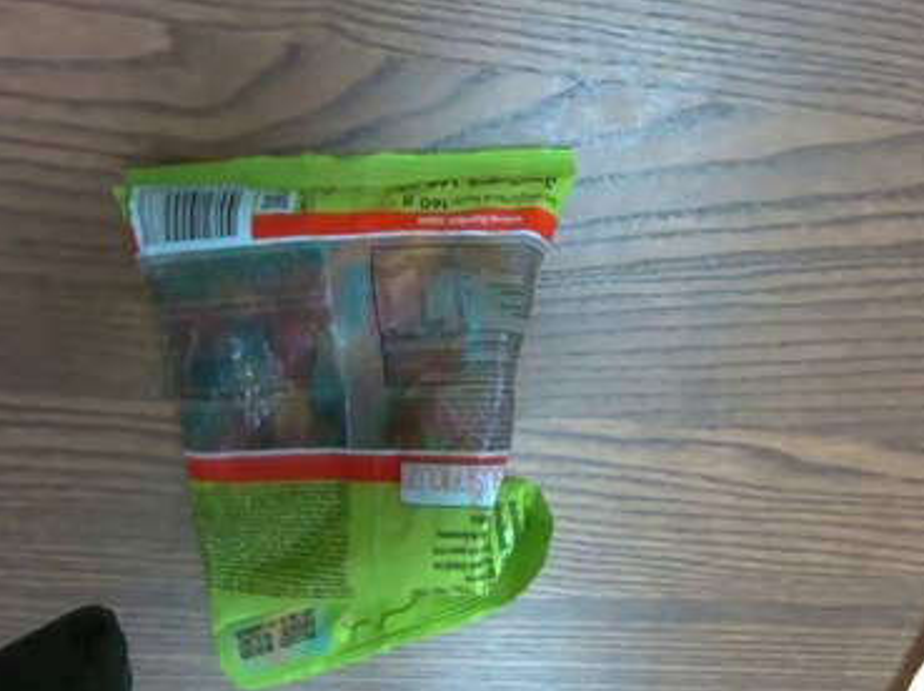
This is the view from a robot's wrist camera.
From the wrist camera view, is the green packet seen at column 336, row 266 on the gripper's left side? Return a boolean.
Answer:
True
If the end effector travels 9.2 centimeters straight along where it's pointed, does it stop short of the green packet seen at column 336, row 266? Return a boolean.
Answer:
True
